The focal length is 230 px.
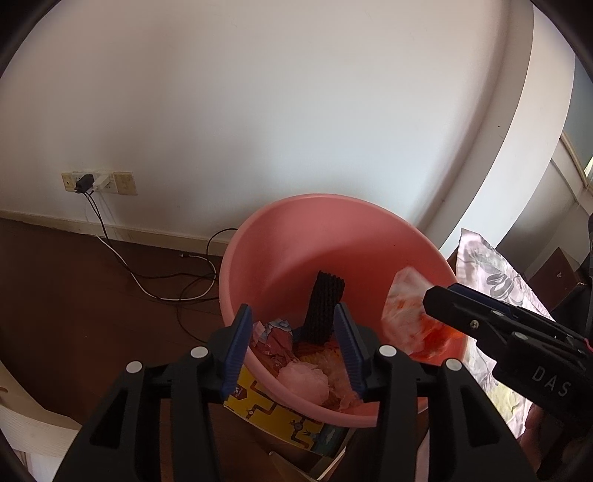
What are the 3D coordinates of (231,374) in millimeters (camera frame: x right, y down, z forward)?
(-25, 47, 77)

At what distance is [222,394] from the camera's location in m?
0.065

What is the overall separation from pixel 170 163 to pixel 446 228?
837mm

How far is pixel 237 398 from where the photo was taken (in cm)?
28.2

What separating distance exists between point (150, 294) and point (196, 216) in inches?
12.35

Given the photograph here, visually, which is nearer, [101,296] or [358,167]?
[358,167]

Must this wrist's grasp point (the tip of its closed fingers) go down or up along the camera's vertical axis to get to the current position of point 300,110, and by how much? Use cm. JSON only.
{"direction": "up", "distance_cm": 36.1}

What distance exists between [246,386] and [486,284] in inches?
15.61

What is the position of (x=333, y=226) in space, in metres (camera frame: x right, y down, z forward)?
(0.046, -0.030, 0.267)

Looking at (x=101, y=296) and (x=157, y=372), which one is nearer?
(x=157, y=372)

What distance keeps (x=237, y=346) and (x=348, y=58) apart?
1.806 feet

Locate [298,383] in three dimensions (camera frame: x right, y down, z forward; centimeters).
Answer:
(0.5, 14.2, 21.9)

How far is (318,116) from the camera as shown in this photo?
467 mm

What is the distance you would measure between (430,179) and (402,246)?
46.5 cm

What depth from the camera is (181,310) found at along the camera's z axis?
0.658 meters

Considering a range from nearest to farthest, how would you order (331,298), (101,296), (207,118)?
(331,298) → (207,118) → (101,296)

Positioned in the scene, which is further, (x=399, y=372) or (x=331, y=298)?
(x=331, y=298)

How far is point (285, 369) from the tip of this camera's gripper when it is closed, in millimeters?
140

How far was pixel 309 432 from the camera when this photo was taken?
263 mm

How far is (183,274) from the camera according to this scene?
0.740 metres

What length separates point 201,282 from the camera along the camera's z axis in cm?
73.5

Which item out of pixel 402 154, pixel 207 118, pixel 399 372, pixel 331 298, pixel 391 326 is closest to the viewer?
pixel 399 372

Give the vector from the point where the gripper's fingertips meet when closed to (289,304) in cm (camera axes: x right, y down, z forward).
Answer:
(-0.7, 3.9, 18.6)

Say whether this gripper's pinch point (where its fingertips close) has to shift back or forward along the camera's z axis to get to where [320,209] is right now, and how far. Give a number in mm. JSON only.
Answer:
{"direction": "forward", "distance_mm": 118}

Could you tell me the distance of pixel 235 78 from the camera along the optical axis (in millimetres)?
393

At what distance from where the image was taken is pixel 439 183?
0.565 m

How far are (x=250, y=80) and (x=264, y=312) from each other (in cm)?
48.0
